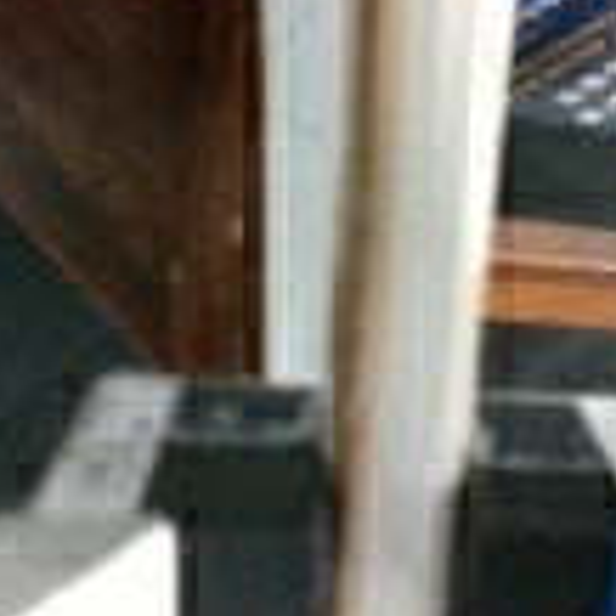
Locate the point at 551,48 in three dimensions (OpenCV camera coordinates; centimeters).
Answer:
(9.9, -10.6, 35.2)

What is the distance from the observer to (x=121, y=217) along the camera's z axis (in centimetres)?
36.9

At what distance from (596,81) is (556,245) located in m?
0.165

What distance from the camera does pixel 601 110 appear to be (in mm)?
420

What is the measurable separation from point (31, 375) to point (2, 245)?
0.310 ft

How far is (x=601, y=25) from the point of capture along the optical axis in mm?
333

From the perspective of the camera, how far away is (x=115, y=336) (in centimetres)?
62.8

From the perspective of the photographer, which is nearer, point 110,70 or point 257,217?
point 257,217

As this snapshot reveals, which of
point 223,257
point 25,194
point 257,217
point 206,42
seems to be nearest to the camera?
point 257,217

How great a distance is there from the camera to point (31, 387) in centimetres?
62.8

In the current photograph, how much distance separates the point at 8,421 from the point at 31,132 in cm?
32.4

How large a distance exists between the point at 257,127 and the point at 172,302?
0.426 feet

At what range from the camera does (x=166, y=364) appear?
1.176 ft

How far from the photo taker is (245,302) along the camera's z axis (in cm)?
24.2

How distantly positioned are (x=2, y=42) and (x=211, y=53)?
11.0cm

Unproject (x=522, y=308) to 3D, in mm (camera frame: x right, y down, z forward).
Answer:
(96, 0, 379)

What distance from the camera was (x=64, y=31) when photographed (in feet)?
1.218

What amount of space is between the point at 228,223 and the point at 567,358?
0.406 meters

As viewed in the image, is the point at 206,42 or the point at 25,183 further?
the point at 25,183

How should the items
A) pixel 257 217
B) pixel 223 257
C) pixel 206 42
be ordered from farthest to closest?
pixel 206 42, pixel 223 257, pixel 257 217

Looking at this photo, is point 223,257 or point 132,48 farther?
point 132,48

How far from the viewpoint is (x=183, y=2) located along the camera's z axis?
384 mm

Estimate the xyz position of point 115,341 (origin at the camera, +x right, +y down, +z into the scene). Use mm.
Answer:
(-139, 25, 628)
